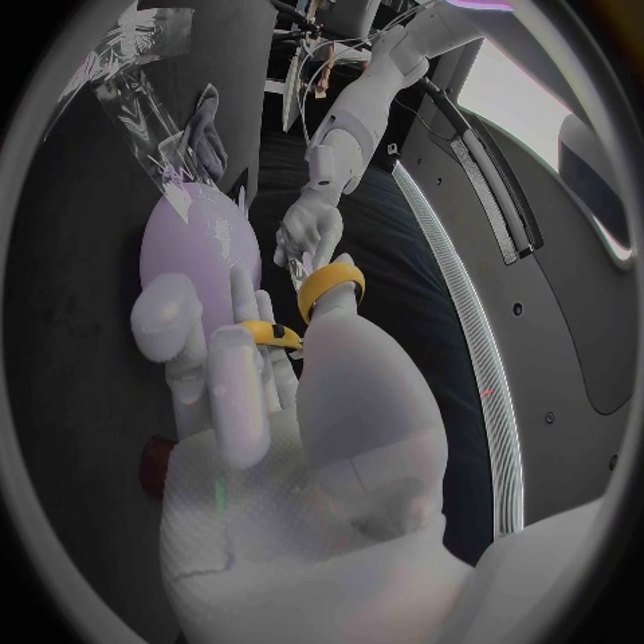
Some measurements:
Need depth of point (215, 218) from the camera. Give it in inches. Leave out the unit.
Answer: 6
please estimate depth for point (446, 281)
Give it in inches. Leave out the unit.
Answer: 55
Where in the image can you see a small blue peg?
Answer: Small blue peg not found.
